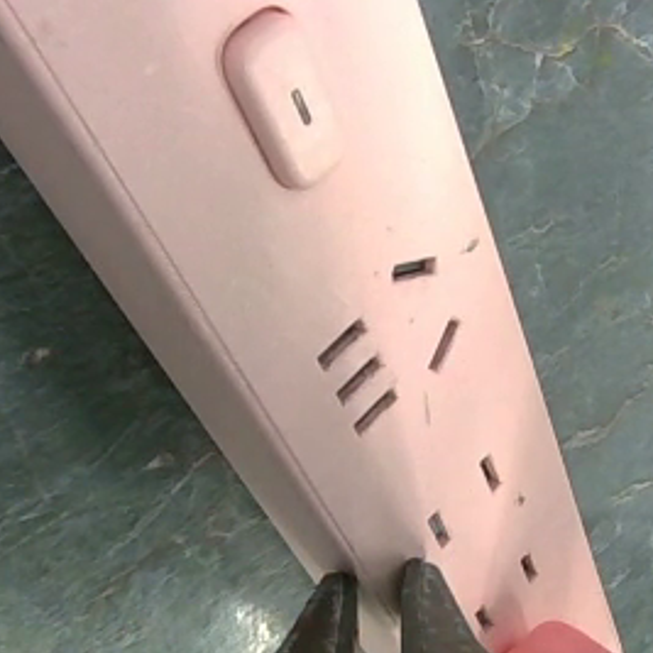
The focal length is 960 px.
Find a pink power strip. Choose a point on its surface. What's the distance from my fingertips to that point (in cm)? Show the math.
Where the fingertips would meet: at (379, 590), depth ≈ 14.9 cm
Pink power strip: at (199, 62), depth ≈ 9.2 cm
Forward = object depth - fingertip depth = 9.2 - 14.9 = -5.7 cm
Right of the fingertips ≈ -1.7 cm
Down from the fingertips ≈ -5.8 cm
Total distance = √(forward² + right² + down²) = √((-5.7)² + (-1.7)² + (-5.8)²) = 8.3 cm
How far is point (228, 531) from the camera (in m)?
0.156
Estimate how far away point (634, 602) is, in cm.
28.1
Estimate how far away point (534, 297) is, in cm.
19.0
